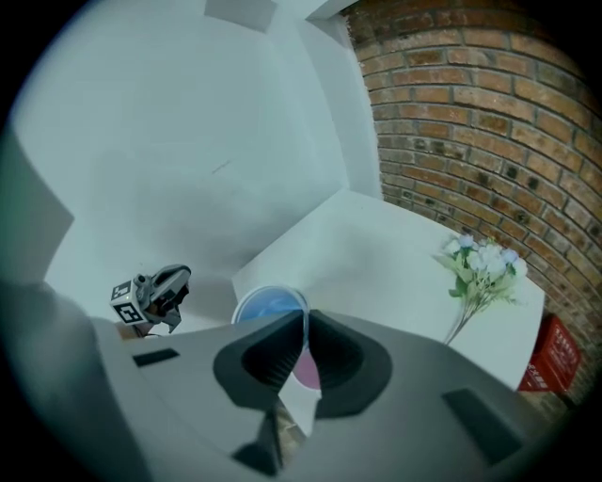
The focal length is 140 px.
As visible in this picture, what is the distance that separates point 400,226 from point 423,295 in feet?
0.685

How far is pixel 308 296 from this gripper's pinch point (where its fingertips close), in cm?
26.3

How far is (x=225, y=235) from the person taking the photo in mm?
516

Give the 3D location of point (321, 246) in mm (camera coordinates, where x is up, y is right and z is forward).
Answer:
(-20, 41, 443)

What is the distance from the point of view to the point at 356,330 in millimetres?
72

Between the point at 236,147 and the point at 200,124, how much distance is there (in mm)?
140

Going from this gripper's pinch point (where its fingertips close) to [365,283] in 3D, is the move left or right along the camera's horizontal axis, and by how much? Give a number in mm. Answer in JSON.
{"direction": "right", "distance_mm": 144}

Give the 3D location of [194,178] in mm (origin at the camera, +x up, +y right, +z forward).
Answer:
(202, -375, 371)

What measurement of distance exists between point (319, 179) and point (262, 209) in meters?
0.302

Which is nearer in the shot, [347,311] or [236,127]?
[347,311]

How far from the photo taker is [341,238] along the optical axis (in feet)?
1.417

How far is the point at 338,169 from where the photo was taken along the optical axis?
1.788 feet

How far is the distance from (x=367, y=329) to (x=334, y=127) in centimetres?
54.8

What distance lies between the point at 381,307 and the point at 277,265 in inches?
12.94

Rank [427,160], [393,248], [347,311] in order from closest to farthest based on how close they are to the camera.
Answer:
[347,311]
[393,248]
[427,160]

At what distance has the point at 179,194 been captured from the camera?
0.363 m

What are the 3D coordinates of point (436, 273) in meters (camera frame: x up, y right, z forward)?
(-0.079, 0.301, 0.260)

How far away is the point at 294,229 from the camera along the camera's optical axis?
0.543 metres

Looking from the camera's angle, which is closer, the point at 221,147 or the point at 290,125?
the point at 221,147

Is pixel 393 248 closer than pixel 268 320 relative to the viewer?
No

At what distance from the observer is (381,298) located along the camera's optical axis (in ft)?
0.929

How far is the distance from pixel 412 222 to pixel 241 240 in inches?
24.78

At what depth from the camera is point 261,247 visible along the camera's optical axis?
0.639 metres

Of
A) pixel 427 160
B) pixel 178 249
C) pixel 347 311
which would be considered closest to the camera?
pixel 347 311

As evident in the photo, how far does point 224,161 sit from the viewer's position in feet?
1.317

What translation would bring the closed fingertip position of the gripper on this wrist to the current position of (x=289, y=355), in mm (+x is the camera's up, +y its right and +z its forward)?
(-29, -6, -23)

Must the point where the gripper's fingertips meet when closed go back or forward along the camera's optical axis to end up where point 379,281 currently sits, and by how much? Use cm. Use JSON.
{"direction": "forward", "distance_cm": 20.2}
